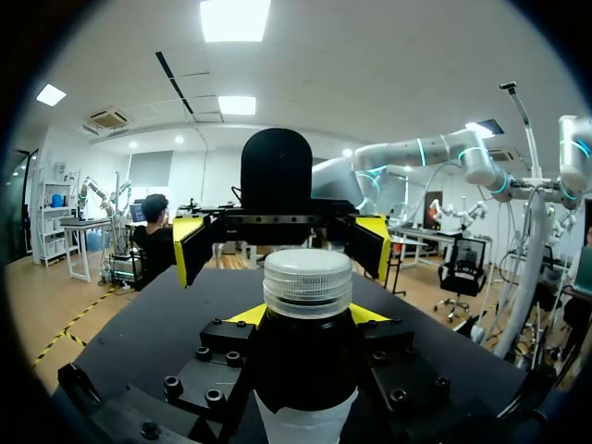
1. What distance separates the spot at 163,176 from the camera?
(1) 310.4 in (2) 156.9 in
(2) 156.9 in
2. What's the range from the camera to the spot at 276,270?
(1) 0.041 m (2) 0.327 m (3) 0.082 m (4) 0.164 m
(3) 0.082 m
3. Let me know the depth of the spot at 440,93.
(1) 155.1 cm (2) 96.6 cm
(1) 155.1 cm
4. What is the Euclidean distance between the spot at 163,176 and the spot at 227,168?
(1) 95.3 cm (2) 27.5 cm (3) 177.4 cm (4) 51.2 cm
(3) 177.4 cm
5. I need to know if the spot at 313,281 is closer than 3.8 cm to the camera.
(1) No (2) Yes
(1) No
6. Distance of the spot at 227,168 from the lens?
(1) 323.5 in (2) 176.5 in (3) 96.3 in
(2) 176.5 in
